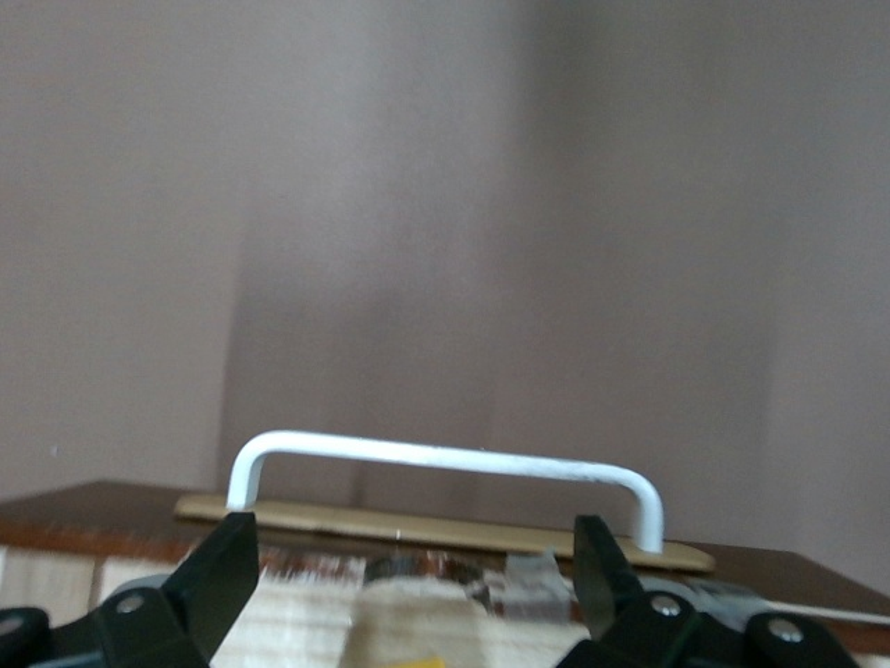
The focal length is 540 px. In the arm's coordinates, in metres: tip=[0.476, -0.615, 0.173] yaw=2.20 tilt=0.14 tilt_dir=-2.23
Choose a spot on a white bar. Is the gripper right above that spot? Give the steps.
White bar: pixel (273, 441)
Spot straight below the gripper: (445, 448)
Error right in the picture ≈ -0.067 m
Error up in the picture ≈ 0.022 m
Picture right, in the arm's axes = (cos(yaw), sin(yaw)) = (cos(2.20), sin(2.20)) = (-0.589, 0.808)
Picture up, in the arm's axes = (-sin(yaw), cos(yaw)) = (-0.808, -0.589)
Move = error right × picture right + error up × picture up = -0.067 × (-0.589, 0.808) + 0.022 × (-0.808, -0.589) = (0.022, -0.067) m
New position = tip + move = (0.476, -0.615) + (0.022, -0.067) = (0.498, -0.682) m
Length of the move = √(0.022² + (-0.067)²) = 0.071 m
Lined up (within 0.02 m)? 0.071 ≥ 0.02, so no
